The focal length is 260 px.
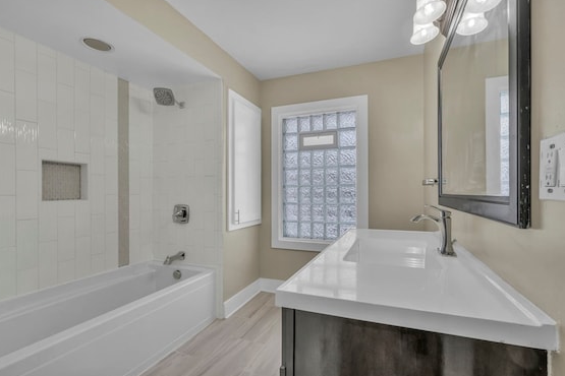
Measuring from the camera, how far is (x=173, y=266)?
96.2 inches

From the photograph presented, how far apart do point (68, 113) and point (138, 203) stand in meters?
0.91

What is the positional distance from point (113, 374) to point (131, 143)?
184 cm

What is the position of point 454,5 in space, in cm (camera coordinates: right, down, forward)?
(73, -78, 107)

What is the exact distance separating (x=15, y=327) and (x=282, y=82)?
9.40 ft

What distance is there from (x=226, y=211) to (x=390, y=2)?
2.02m

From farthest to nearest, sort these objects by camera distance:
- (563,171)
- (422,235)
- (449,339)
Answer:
(422,235), (449,339), (563,171)

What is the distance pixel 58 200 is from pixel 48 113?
62 cm

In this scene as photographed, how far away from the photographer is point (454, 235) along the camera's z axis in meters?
1.31

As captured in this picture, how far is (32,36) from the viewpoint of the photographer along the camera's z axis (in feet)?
5.65

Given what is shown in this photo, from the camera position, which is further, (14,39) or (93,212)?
(93,212)

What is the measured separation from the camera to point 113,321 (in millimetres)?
1491

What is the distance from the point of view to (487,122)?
0.80 meters

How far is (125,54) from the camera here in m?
1.95

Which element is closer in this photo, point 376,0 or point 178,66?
point 376,0

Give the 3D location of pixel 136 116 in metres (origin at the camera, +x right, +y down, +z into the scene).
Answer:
(-1.39, -0.68, 2.54)

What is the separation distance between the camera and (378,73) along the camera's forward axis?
2465mm

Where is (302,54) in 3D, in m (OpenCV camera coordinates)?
(0.19, -1.23, 2.38)

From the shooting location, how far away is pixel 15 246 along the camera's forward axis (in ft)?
5.56

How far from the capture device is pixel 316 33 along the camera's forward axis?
2.05m

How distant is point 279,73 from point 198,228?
181 cm

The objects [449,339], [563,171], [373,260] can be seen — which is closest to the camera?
[563,171]

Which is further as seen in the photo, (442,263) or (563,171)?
(442,263)
